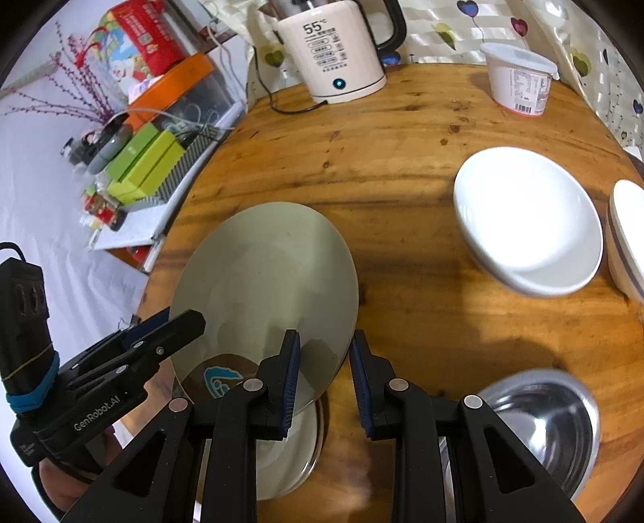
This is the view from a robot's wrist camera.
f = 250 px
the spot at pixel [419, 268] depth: 7 inches
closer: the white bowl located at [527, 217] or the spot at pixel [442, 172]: the white bowl located at [527, 217]
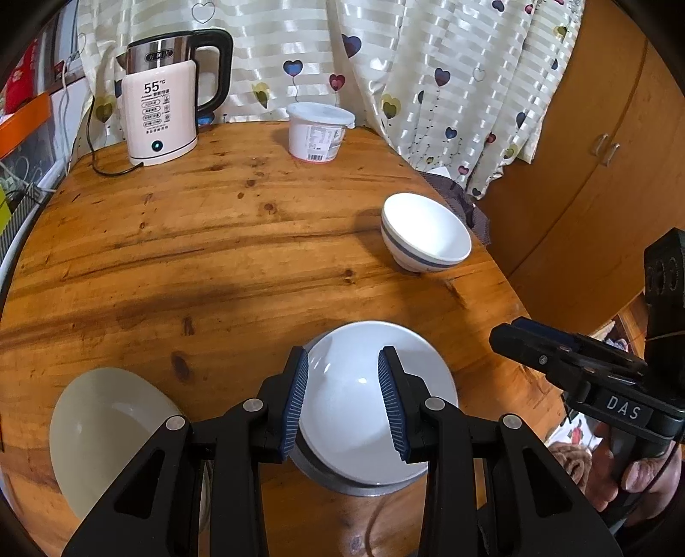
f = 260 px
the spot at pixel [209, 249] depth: 10 inches
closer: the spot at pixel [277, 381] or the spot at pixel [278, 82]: the spot at pixel [277, 381]
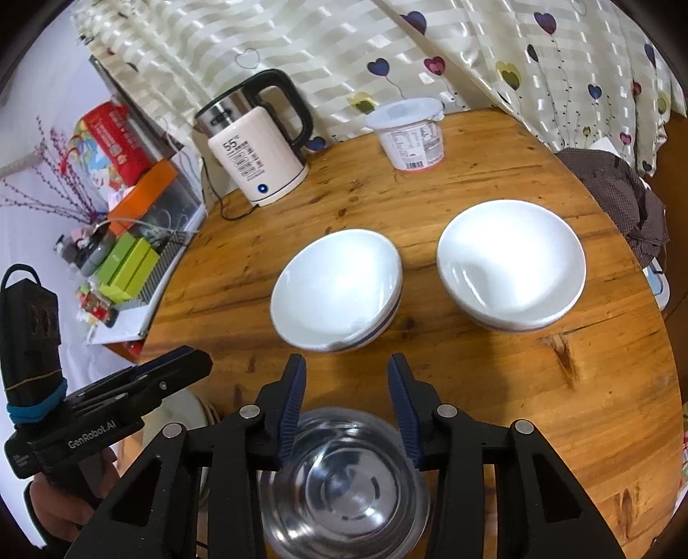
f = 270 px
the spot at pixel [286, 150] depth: 17 inches
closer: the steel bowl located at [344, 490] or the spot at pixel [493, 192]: the steel bowl located at [344, 490]
